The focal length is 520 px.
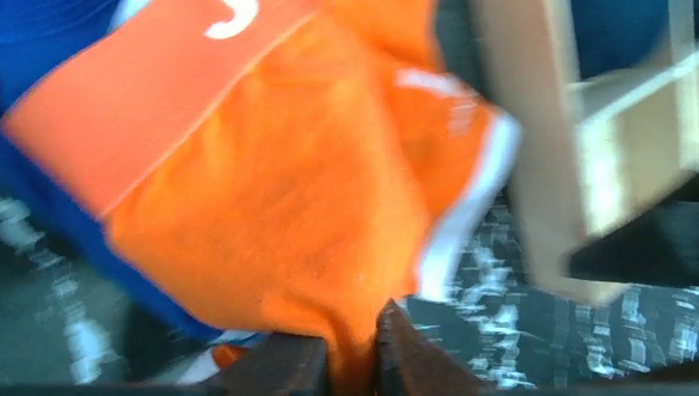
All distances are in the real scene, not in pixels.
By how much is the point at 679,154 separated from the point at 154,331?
1.125 feet

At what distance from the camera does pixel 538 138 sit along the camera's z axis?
0.957 ft

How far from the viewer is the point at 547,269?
0.326 m

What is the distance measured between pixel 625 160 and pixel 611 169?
15mm

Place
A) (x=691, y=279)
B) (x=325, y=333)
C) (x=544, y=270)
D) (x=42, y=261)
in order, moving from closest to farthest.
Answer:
(x=325, y=333), (x=42, y=261), (x=691, y=279), (x=544, y=270)

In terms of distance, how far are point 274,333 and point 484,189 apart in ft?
0.637

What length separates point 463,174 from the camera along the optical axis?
0.859ft

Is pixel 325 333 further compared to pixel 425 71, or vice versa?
pixel 425 71

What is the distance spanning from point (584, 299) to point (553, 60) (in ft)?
0.482

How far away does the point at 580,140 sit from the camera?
0.273 m

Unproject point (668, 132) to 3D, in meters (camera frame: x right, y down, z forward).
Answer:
(0.214, -0.044, 0.343)

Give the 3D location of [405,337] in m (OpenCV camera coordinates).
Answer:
(0.011, 0.027, 0.099)

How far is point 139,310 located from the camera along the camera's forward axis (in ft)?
0.704

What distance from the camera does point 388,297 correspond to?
112 millimetres

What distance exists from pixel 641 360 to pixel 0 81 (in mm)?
504

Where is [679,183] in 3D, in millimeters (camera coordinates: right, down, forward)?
(156, -7, 240)

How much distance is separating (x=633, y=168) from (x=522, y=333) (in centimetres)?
14.8

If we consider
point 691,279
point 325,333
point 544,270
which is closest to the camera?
point 325,333

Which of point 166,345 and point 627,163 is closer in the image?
point 166,345

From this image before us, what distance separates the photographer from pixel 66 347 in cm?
20.1

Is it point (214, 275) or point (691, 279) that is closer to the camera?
point (214, 275)

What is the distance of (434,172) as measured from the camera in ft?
0.839

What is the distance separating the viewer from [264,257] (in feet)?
0.361
